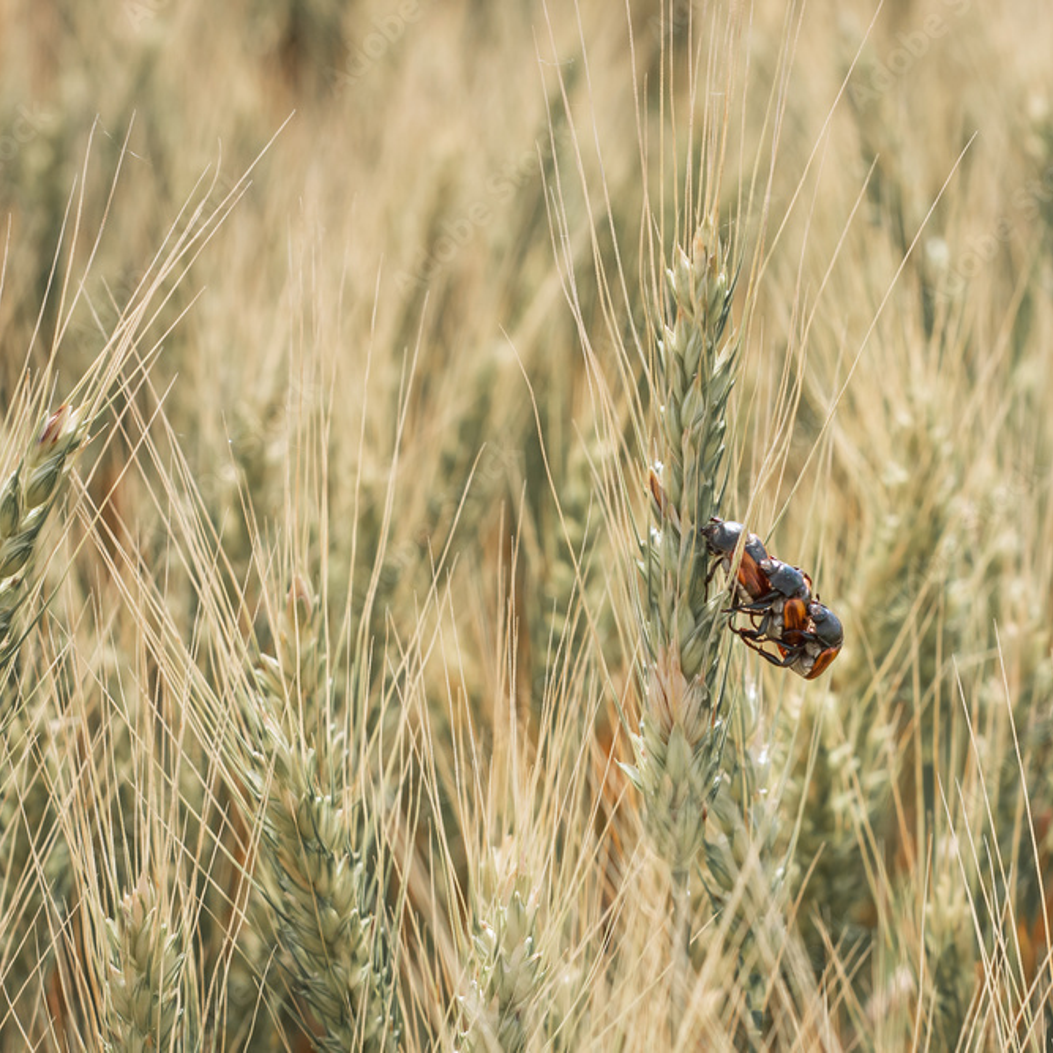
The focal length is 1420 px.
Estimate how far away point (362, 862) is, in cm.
15.1
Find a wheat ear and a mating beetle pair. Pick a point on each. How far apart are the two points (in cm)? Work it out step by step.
Wheat ear: pixel (681, 573), depth ≈ 13.8 cm
Mating beetle pair: pixel (774, 602), depth ≈ 15.3 cm
Offset in the image plane ≈ 1.2 cm
Depth offset = 15.3 - 13.8 = 1.5 cm
Distance = sqrt(offset in the image plane^2 + depth offset^2) = sqrt(1.2^2 + 1.5^2) = 1.9 cm
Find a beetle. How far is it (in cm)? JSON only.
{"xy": [804, 643], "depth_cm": 15.6}
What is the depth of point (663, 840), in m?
0.142
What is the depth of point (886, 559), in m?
0.192
